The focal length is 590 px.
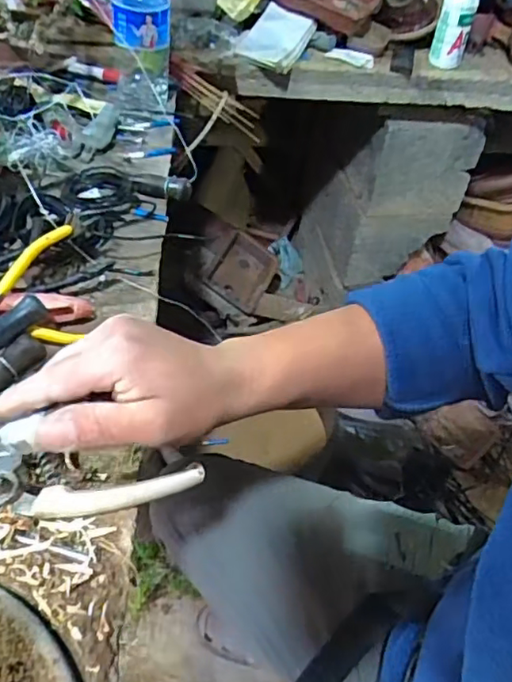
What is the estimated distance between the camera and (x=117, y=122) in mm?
724

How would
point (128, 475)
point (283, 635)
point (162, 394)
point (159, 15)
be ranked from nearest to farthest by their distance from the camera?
point (162, 394)
point (128, 475)
point (283, 635)
point (159, 15)

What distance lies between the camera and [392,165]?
1.05 meters

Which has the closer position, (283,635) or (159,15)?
(283,635)

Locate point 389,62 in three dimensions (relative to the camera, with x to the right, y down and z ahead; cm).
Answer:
(21.1, -43.9, 94.0)

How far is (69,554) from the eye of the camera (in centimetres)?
36.4

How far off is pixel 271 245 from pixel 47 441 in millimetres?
1274

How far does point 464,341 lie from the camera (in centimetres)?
41.7

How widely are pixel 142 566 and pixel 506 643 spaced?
79.2 cm

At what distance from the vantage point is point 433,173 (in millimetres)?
1091

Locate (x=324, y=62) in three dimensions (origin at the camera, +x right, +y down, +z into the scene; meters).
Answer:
(0.105, -0.424, 0.905)

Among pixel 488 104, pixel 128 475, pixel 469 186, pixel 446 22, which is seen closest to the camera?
pixel 128 475

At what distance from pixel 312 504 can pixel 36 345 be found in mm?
302

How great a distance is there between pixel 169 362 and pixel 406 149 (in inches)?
32.55

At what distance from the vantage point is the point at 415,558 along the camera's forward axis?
21.29 inches

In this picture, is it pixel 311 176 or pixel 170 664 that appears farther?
pixel 311 176

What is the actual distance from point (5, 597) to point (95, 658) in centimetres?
6.2

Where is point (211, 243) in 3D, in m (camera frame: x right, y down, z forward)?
(-0.098, -0.215, 1.317)

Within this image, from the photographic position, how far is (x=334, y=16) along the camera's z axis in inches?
36.73

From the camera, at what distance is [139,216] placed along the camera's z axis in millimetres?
604

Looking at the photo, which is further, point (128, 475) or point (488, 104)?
point (488, 104)

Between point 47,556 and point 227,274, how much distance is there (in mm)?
961

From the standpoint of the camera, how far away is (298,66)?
2.942ft
